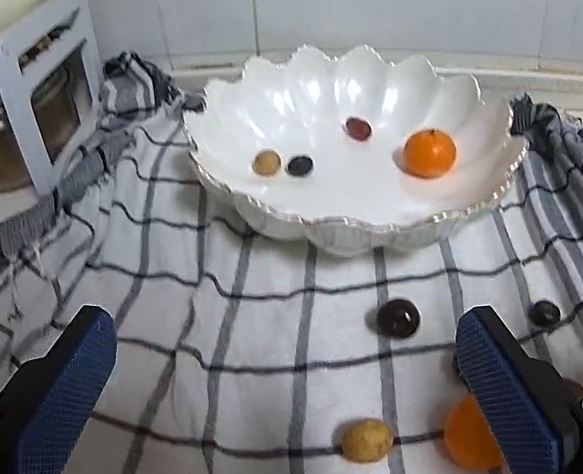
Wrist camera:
1. Find the distance between the yellow fruit @ [365, 439] and the red fruit @ [358, 129]. Round it.
12 inches
2. What's the straight distance from the white scalloped bowl @ [477, 106] over to the checked cloth @ [213, 430]? Round it.
14 inches
3. Which object, the checked cloth @ [213, 430] or the point at [342, 4], has more distance to the camera?
the point at [342, 4]
4. depth check: the yellow-brown fruit @ [266, 163] beyond the yellow fruit @ [365, 439]?
yes
